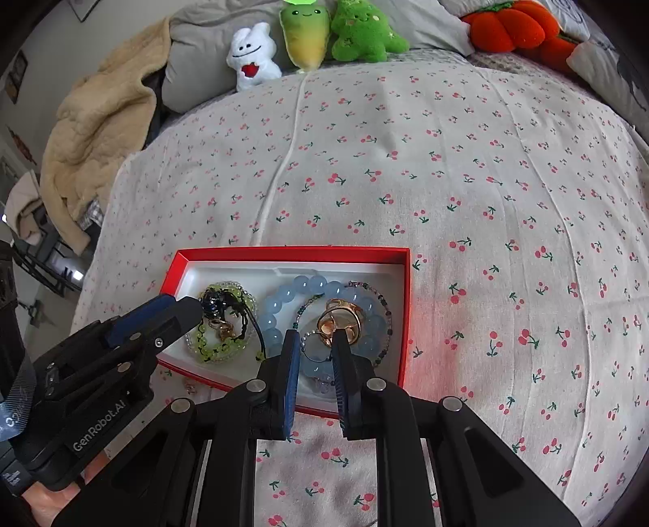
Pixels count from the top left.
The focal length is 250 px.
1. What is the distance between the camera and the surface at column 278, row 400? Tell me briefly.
The estimated depth of the surface at column 278, row 400 from the camera is 7.3 cm.
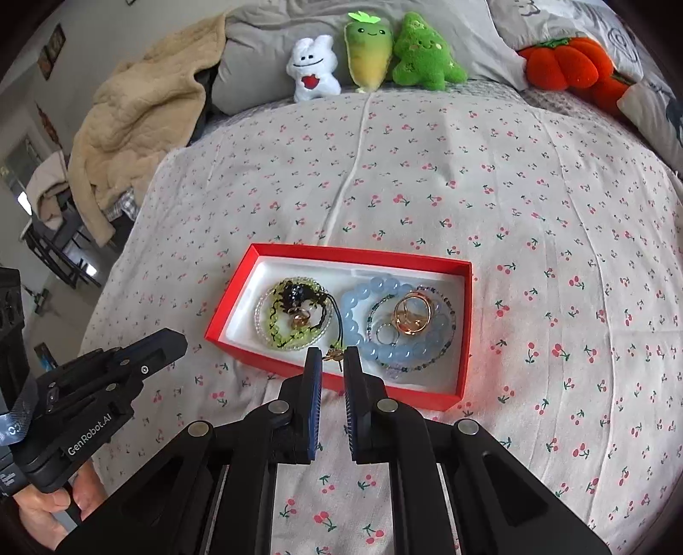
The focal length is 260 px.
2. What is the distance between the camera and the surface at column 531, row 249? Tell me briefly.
The estimated depth of the surface at column 531, row 249 from the camera is 19.9 cm.
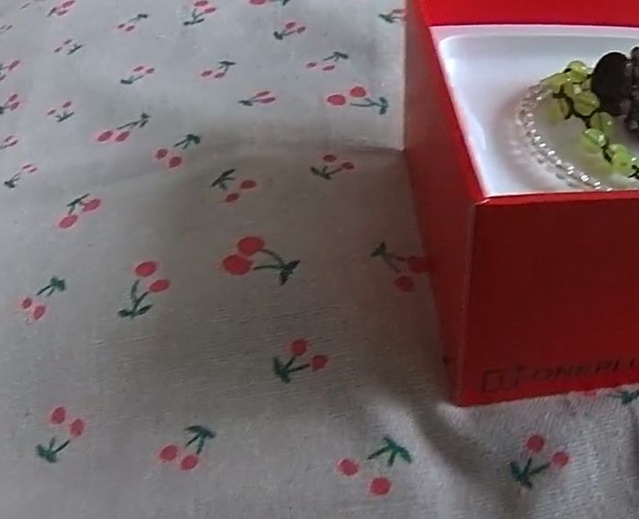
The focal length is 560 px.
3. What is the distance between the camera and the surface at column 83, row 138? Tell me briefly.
The estimated depth of the surface at column 83, row 138 from the camera is 22.4 cm.
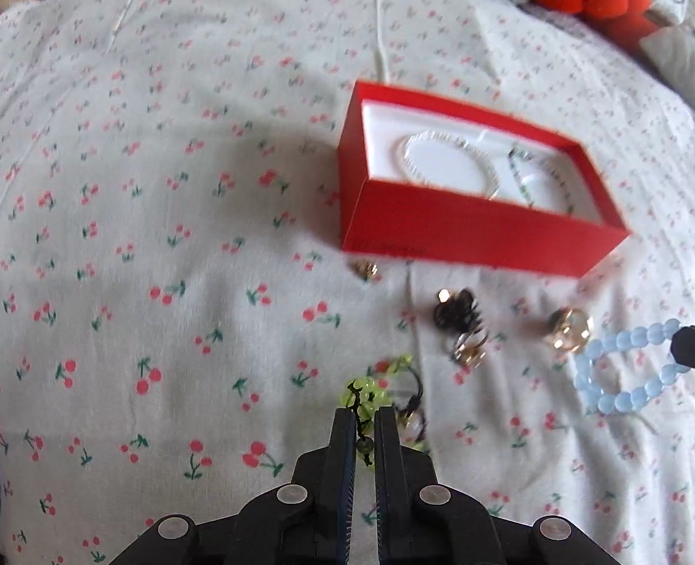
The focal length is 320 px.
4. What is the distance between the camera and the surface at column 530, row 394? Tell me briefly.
The estimated depth of the surface at column 530, row 394 from the camera is 18.8 cm.
